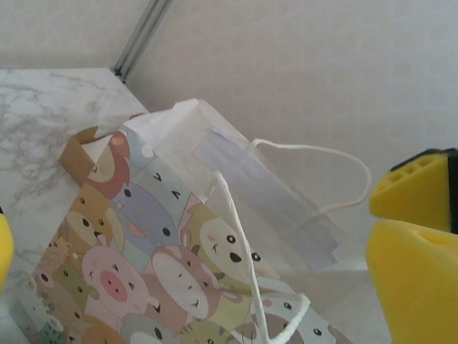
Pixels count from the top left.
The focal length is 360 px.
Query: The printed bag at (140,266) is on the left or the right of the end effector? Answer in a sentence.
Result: The printed bag lies to the gripper's left.
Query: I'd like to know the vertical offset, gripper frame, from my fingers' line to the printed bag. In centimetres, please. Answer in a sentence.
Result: The tool-frame vertical offset from the gripper line to the printed bag comes out to 13.4 centimetres down.
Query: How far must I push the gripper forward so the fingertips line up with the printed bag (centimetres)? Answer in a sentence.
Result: The approach-axis offset between the TCP and the printed bag is 9.7 centimetres.
